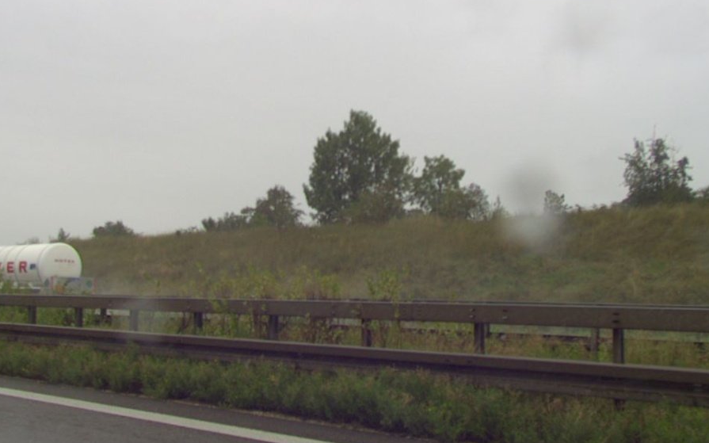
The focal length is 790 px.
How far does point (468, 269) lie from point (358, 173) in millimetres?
26107

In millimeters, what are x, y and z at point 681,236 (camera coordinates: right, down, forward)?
(13698, 637, 34566)

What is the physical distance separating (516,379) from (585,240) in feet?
101

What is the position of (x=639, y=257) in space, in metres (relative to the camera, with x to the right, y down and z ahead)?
(11.69, 1.50, 33.73)

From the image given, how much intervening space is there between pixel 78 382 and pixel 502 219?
34350 mm

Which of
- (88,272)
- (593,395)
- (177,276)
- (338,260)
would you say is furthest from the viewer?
(177,276)

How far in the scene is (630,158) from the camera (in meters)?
66.8

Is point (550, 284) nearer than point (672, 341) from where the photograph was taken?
No

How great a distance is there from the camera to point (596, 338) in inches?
352

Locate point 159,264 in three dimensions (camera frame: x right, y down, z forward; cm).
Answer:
(-1327, 281, 5278)

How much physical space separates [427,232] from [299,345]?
34.1m

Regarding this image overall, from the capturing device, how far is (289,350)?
851cm

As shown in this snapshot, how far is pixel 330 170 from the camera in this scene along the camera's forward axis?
210ft

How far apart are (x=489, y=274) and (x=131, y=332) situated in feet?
88.4

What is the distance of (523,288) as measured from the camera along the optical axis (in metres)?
33.8

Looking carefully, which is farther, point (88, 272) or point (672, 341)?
point (88, 272)

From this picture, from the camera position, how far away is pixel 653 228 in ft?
118

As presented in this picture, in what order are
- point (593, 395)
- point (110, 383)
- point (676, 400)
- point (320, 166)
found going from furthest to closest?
point (320, 166)
point (110, 383)
point (593, 395)
point (676, 400)

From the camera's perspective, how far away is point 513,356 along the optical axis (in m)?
8.48

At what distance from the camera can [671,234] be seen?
3514 cm

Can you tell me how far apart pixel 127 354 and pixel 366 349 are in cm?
317

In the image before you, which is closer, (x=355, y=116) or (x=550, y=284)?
(x=550, y=284)

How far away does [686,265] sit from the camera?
31.8 meters
